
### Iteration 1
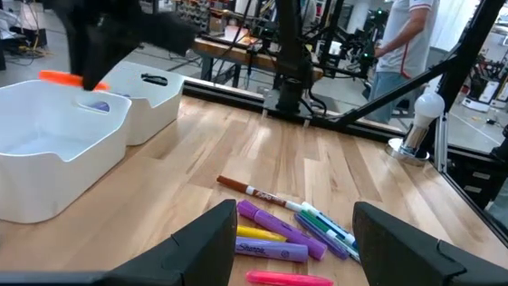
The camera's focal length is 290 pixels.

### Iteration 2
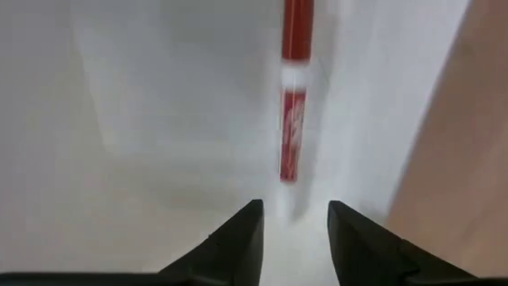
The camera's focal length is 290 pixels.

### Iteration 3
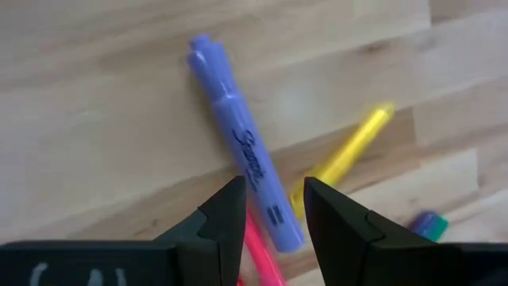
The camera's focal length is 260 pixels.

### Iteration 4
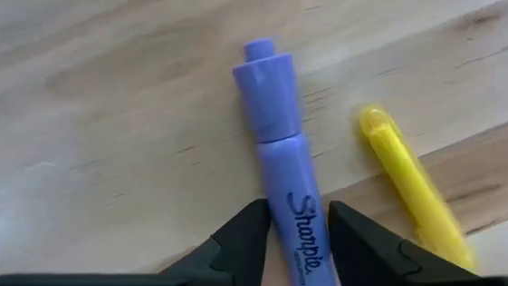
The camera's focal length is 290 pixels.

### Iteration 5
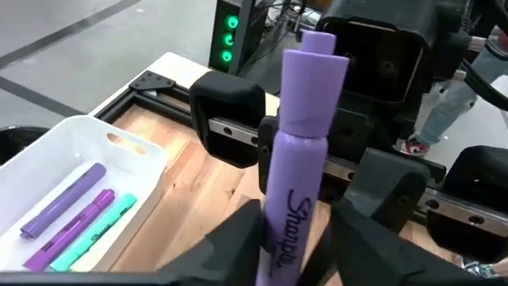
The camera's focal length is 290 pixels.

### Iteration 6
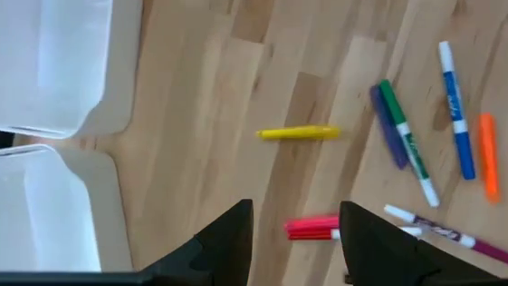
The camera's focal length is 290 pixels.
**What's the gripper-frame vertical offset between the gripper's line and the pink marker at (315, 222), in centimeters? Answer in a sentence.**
In the tool frame, the up-or-down offset from the tool line to the pink marker at (315, 222) is 10.6 centimeters down.

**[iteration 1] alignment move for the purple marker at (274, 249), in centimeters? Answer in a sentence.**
Depth aside, aligning with the purple marker at (274, 249) needs a move of 1.0 centimeters to the left and 13.7 centimeters down.

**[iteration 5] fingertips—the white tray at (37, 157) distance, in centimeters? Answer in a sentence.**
The straight-line distance between the gripper tips and the white tray at (37, 157) is 36.1 centimeters.

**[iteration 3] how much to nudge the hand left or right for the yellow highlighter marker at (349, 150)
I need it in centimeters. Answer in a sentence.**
The side-to-side move that centers the gripper on the yellow highlighter marker at (349, 150) is 4.4 centimeters to the right.

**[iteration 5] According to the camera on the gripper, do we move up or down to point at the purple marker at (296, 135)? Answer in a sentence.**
From the wrist cam's viewpoint, getting the tool on the purple marker at (296, 135) means going up.

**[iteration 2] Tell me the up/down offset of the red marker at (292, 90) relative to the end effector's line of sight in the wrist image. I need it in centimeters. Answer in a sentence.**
The up/down offset of the red marker at (292, 90) from the tool axis, in the gripper's frame, is 4.2 centimeters up.

